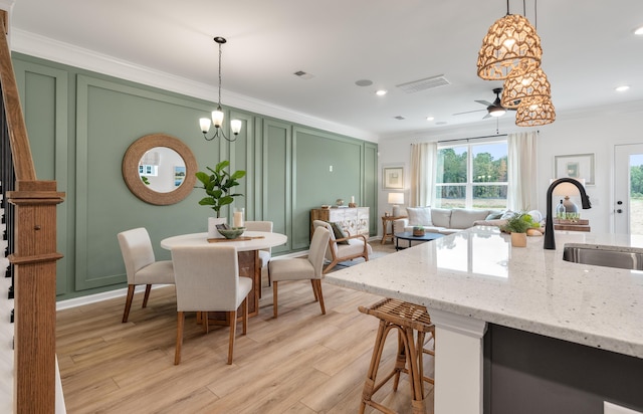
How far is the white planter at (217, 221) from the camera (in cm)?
315.2
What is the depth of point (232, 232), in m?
3.027
